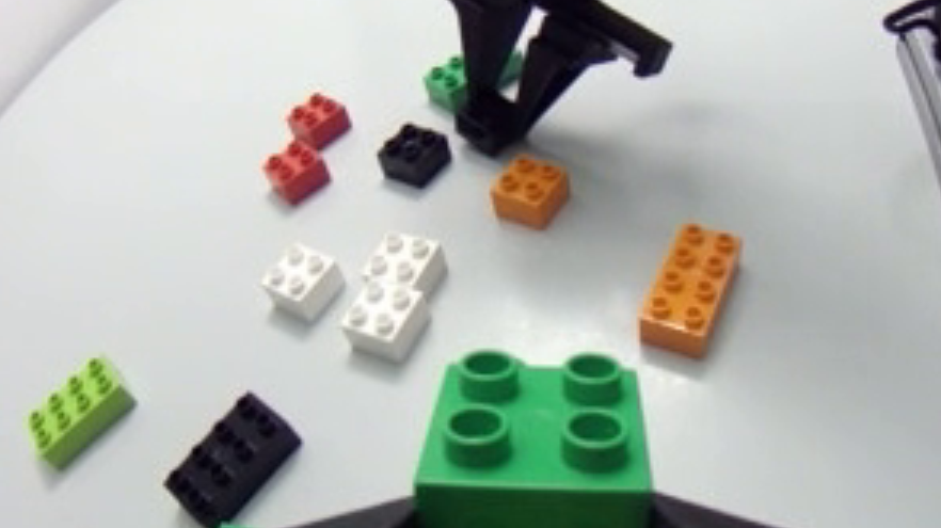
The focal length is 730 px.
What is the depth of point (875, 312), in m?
0.33
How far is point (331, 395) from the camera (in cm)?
34.6
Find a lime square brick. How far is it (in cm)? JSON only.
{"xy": [88, 404], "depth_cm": 33.9}
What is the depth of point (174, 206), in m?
0.46
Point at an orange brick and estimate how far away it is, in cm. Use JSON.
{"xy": [692, 286], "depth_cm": 33.2}
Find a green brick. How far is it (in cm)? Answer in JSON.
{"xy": [536, 472], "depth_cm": 9.4}
